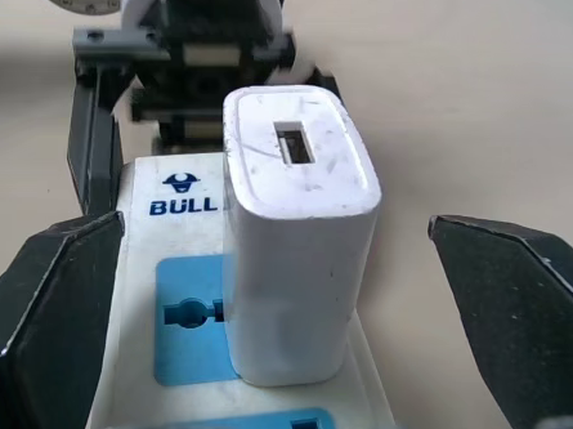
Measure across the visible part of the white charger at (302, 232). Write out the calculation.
Physical size ≈ 6.0 cm
Endpoints: (302, 85), (304, 383)
Size in pixels = √((304 - 302)² + (383 - 85)²) = 298 px
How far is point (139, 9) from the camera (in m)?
0.187
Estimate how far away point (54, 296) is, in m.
0.068
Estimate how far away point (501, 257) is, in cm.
8.1
